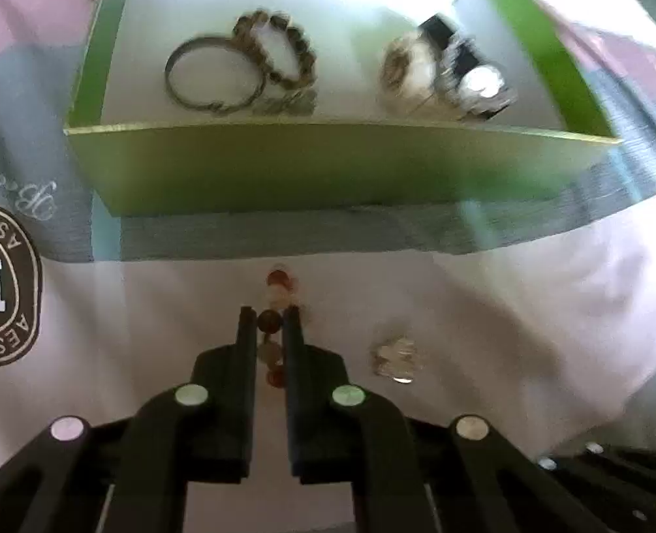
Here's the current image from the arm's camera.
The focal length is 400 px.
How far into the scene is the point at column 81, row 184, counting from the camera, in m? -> 0.17 m
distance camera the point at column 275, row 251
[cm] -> 19 cm
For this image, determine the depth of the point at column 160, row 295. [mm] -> 169 mm
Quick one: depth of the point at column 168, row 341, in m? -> 0.16 m
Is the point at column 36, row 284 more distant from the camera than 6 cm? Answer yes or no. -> Yes
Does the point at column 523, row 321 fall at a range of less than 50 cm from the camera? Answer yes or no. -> Yes
